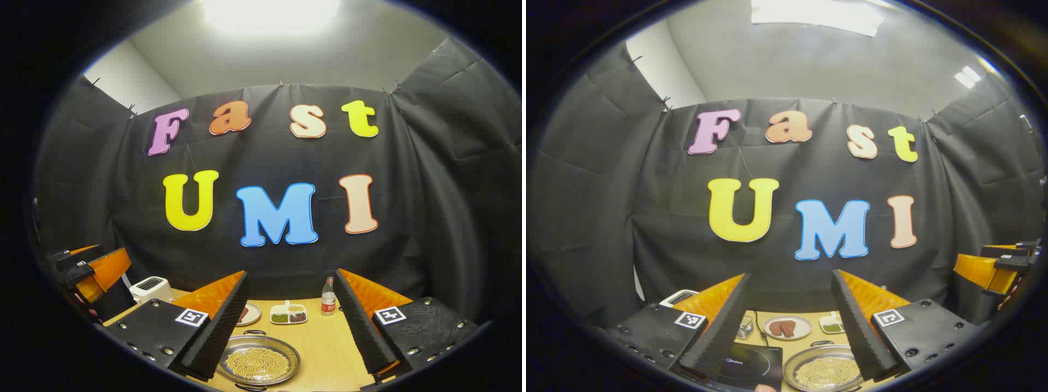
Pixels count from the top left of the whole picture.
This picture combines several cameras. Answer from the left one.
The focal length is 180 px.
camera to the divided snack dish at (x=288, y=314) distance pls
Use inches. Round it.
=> 23 inches.
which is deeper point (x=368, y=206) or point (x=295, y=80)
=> Point (x=295, y=80).
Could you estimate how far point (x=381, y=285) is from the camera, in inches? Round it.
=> 26 inches.
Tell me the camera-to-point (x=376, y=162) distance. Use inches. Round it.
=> 29 inches.
